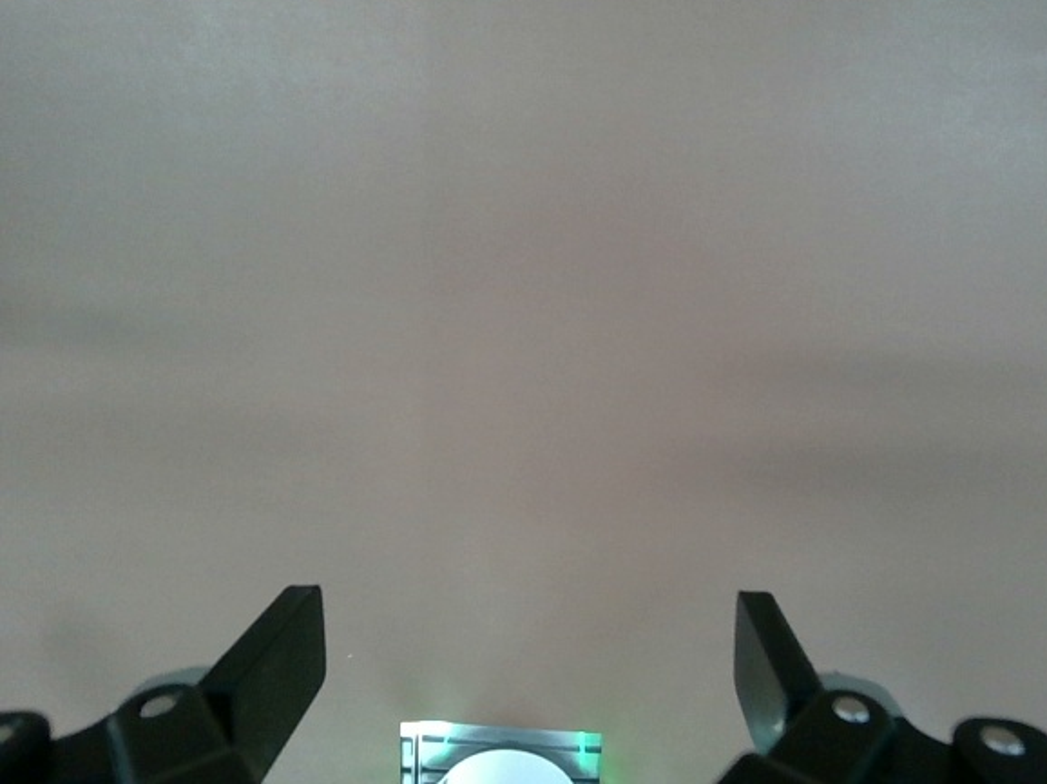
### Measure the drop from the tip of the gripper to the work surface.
roughly 41.9 centimeters

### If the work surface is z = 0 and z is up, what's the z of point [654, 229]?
roughly 0.0 centimeters

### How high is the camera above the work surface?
roughly 56.2 centimeters

